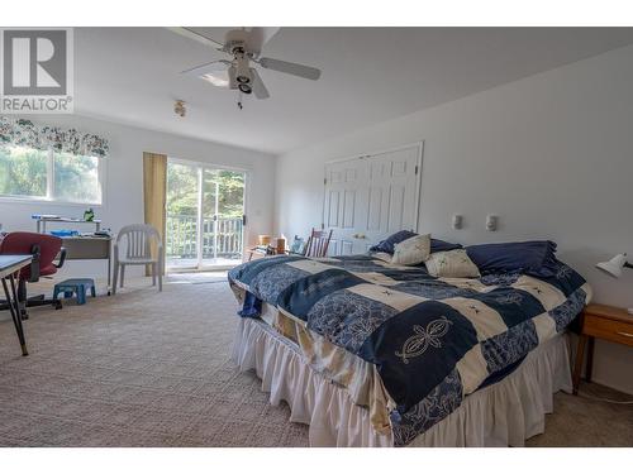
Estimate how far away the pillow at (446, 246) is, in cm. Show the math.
Edge pixels: (430, 246), (462, 246)
Actual span ≈ 28.7 cm
Span in the image = 462 - 430 = 32 px
Focal length ≈ 290 px
Distance = focal length * actual span / span in the image = 290 * 28.7 / 32 = 260.1 cm
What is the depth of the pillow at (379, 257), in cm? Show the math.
Edge pixels: (370, 252), (391, 259)
Actual span ≈ 21.1 cm
Span in the image = sqrt((391 - 370)^2 + (259 - 252)^2) = 22 px
Distance = focal length * actual span / span in the image = 290 * 21.1 / 22 = 278.1 cm
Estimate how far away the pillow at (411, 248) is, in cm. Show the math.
Edge pixels: (393, 249), (430, 249)
Actual span ≈ 32.3 cm
Span in the image = 430 - 393 = 37 px
Distance = focal length * actual span / span in the image = 290 * 32.3 / 37 = 253.2 cm
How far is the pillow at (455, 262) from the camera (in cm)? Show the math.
Edge pixels: (425, 267), (477, 267)
Actual span ≈ 38.9 cm
Span in the image = 477 - 425 = 52 px
Distance = focal length * actual span / span in the image = 290 * 38.9 / 52 = 216.9 cm
